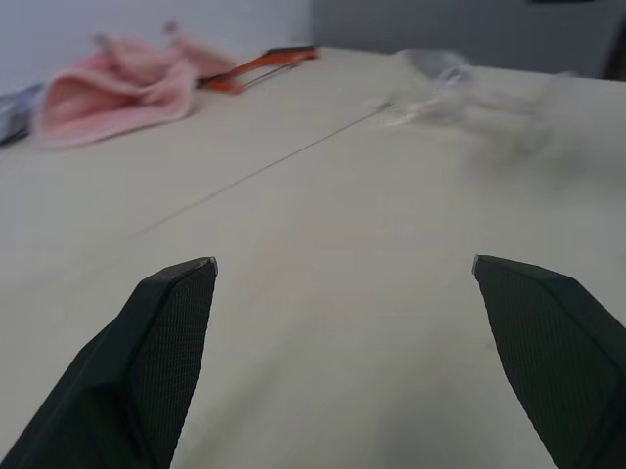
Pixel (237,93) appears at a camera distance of 50.0 centimeters.
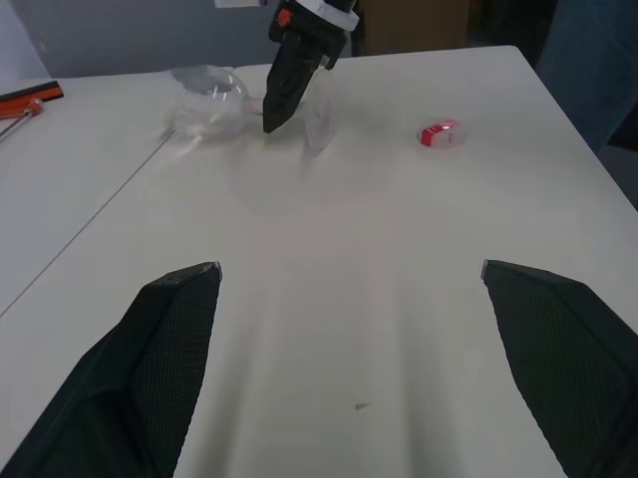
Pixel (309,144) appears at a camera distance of 36.4 centimeters.
